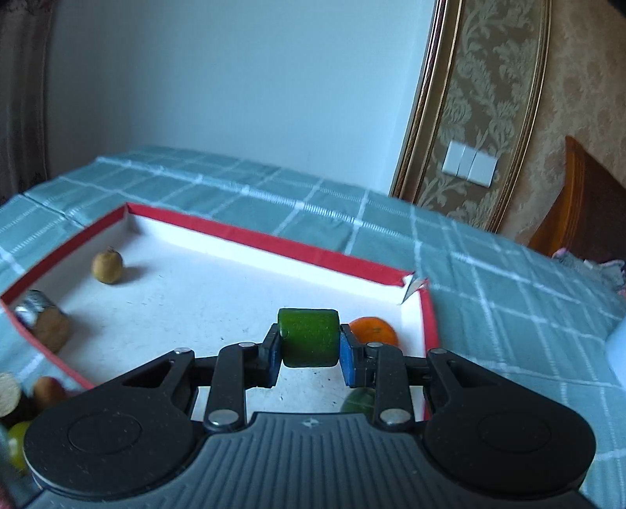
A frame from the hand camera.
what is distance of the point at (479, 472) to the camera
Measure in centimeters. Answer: Maybe 3.6 centimeters.
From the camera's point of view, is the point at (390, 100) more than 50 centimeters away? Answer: yes
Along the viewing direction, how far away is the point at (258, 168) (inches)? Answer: Somewhere near 22.0 inches.
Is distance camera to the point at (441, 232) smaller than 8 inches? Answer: no
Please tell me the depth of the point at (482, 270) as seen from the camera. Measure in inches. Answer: The point at (482, 270) sits about 14.9 inches away.
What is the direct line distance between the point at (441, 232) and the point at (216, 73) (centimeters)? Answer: About 70.2 centimeters.
